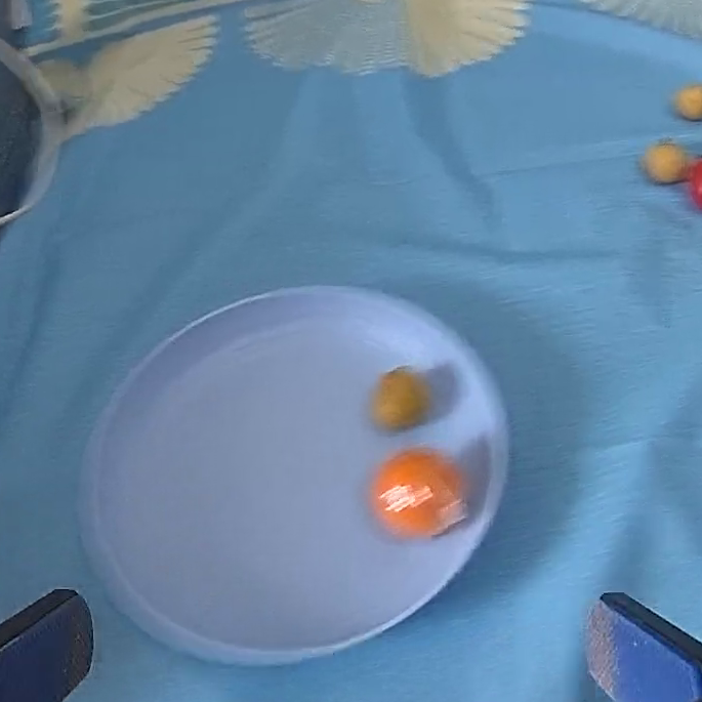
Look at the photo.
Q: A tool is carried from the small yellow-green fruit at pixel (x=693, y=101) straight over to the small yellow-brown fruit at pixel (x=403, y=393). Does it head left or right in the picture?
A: left
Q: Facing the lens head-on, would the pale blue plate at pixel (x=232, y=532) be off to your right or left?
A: right
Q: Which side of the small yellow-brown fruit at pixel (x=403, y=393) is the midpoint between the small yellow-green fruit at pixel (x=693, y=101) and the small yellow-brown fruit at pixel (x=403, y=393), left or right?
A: right
